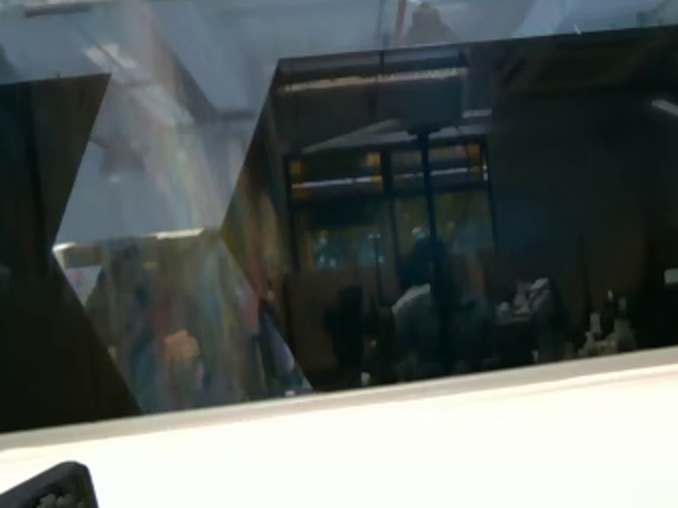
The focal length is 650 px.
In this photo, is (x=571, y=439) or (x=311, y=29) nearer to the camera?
(x=571, y=439)

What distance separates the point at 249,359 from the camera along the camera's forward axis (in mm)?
823

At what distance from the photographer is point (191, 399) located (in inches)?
32.39

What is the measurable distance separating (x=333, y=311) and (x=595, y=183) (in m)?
0.38

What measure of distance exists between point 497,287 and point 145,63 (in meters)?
0.52

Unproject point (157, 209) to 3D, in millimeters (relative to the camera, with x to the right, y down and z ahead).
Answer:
(-223, -55, 830)

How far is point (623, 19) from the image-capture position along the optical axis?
83.4cm

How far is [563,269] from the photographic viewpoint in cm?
82.1

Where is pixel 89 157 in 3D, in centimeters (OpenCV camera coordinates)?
(-30.5, -11.9, 83.3)

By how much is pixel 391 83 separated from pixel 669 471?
59.8 cm

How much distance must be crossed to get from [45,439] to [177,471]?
0.557 feet

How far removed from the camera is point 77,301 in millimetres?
828

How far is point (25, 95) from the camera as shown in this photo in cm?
83.5

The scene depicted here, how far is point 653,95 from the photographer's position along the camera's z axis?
0.83m

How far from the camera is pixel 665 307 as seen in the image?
2.679 feet

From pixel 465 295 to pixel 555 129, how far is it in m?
0.25

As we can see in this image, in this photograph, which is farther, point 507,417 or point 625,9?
point 625,9

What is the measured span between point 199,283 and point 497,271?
1.234 feet

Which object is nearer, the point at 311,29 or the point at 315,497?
the point at 315,497

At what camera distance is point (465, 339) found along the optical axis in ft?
2.69

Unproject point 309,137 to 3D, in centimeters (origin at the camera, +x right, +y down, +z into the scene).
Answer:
(-3.6, -14.7, 83.1)
